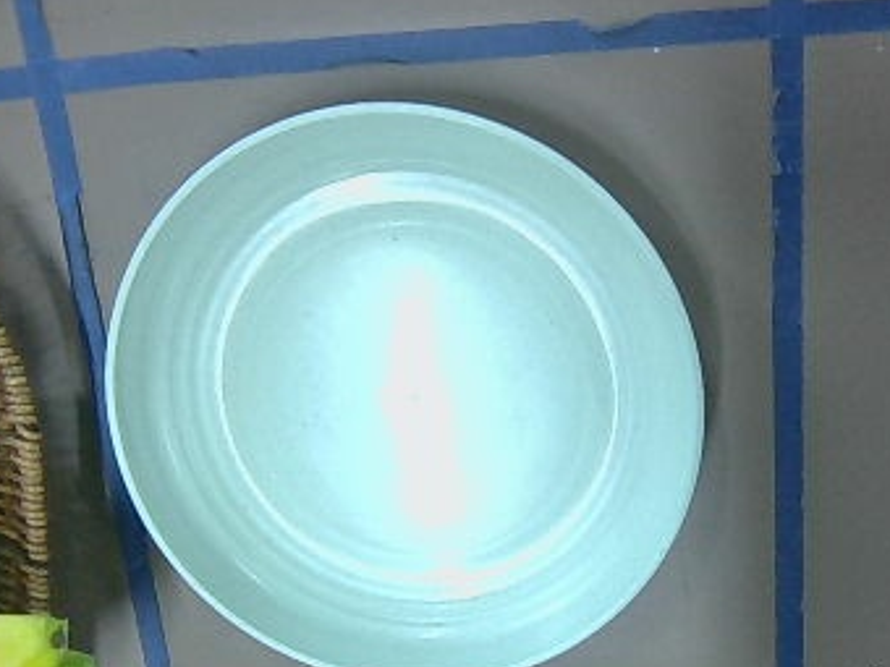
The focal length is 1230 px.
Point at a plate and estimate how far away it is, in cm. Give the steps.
Pixel: (407, 367)
Endpoints: (106, 393), (702, 393)
Size in pixels = 702 - 106 = 596 px
Actual size ~ 19.5 cm
Distance = focal length * actual size / size in pixels = 1230 * 19.5 / 596 = 40.2 cm
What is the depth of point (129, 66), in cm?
39.1
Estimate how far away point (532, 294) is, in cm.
39.9
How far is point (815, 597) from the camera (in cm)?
43.9
